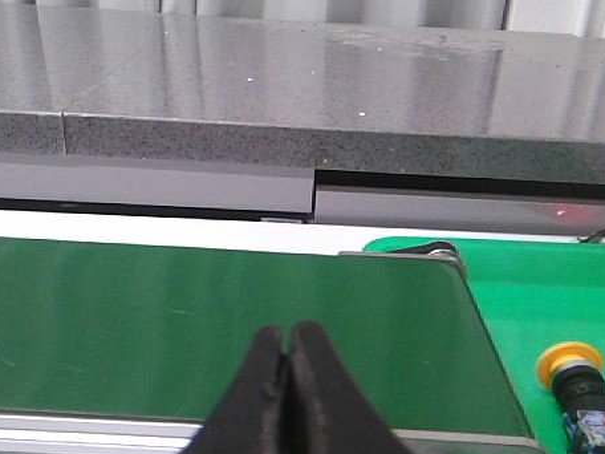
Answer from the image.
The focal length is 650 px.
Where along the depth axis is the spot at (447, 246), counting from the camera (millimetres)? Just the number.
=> 432
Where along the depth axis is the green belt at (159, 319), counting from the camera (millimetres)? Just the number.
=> 340
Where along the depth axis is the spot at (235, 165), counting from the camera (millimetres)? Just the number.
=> 575
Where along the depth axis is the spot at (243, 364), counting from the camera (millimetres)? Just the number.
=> 97
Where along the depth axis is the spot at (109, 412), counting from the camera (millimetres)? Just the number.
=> 278
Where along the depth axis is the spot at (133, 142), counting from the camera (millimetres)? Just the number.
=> 560
